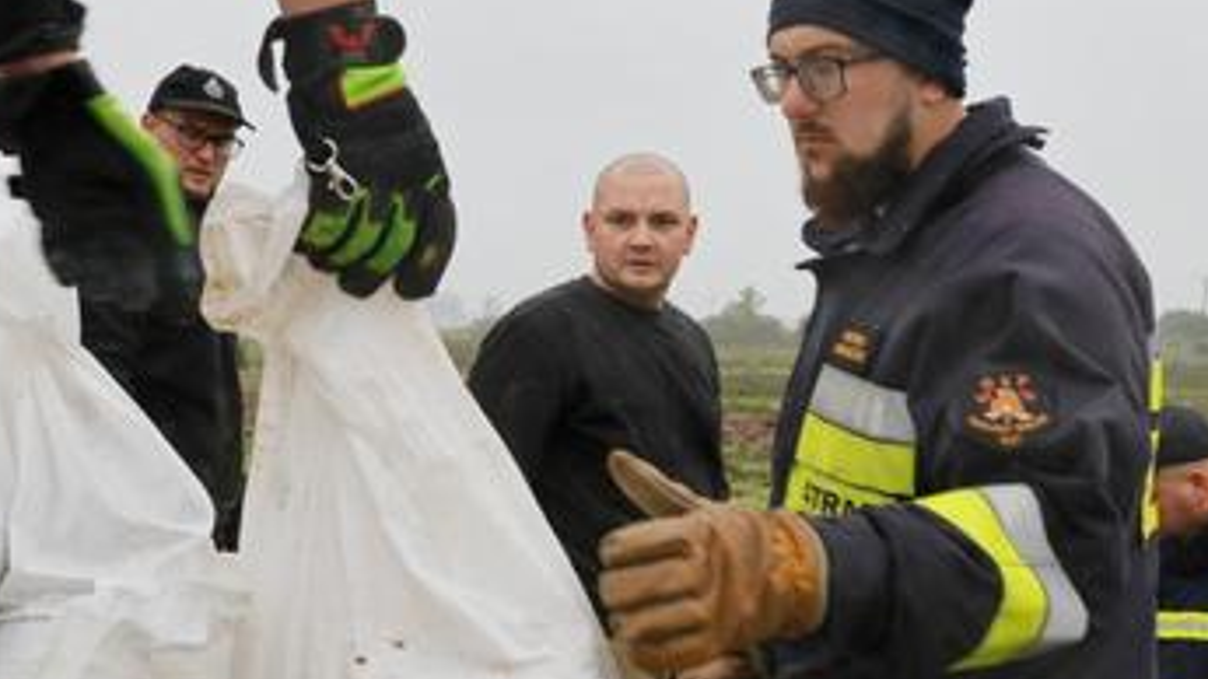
The tan leather work glove located at x=705, y=572 appears at a camera distance of 1.47 metres.
The white sandbag located at x=421, y=656 appears at a camera distance of 1.57 metres.
The black glove with green trim located at x=362, y=152 appears at a camera distance of 1.54 metres.
The surface at x=1034, y=537 appears at a camera distance of 1.58 metres.
The surface at x=288, y=491 appears at a camera distance of 1.65 metres.
The surface at x=348, y=579 appears at a camera distance of 1.59 metres.
Relative to the camera, the surface at x=390, y=596 sits at a depth of 1.58 metres.
